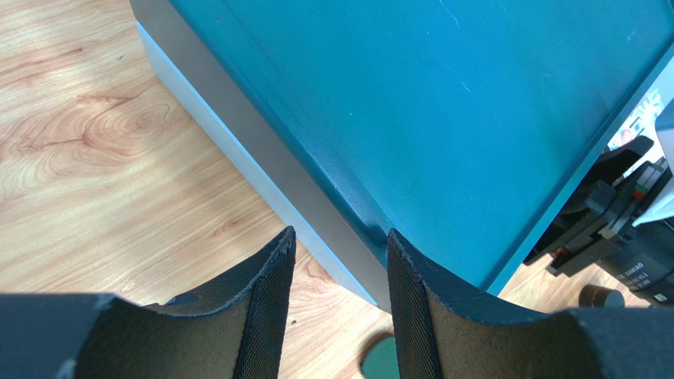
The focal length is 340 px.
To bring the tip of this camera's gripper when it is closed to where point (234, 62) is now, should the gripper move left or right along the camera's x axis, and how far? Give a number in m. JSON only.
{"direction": "left", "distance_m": 0.041}

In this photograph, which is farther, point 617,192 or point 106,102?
point 106,102

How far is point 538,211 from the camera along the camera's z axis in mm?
199

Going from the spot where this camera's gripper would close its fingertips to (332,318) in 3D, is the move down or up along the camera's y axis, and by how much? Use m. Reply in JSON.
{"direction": "down", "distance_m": 0.098}

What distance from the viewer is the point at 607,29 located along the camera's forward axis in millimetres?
232

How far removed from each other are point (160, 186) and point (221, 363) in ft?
0.782

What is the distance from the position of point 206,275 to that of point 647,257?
12.46 inches

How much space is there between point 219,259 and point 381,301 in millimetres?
141

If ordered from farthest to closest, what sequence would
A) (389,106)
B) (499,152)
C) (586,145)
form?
(586,145) > (499,152) > (389,106)

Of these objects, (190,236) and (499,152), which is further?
(190,236)

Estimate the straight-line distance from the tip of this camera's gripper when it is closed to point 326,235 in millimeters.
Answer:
56

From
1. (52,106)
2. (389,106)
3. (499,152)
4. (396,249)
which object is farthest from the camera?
(52,106)

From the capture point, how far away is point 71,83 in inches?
9.56

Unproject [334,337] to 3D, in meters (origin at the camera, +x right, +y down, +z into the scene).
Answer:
(-0.007, 0.135, 0.318)

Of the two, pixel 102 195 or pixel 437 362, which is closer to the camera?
pixel 437 362

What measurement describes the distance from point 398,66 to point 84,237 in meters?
0.246

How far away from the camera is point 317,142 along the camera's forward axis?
0.144 metres

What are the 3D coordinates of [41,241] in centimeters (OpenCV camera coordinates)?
(-20.8, 3.4, 23.5)

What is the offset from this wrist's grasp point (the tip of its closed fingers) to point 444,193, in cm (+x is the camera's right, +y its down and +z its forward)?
(5.2, -1.8, 2.2)

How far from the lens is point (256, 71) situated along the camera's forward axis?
134mm

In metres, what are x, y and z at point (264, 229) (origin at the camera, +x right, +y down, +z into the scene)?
(-0.067, 0.032, 0.295)

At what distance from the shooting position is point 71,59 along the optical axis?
243 millimetres

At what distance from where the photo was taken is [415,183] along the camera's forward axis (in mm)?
165

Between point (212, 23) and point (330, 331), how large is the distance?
27.3 cm

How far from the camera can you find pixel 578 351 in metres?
0.034

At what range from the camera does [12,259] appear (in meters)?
0.229

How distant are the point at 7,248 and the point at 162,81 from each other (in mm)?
154
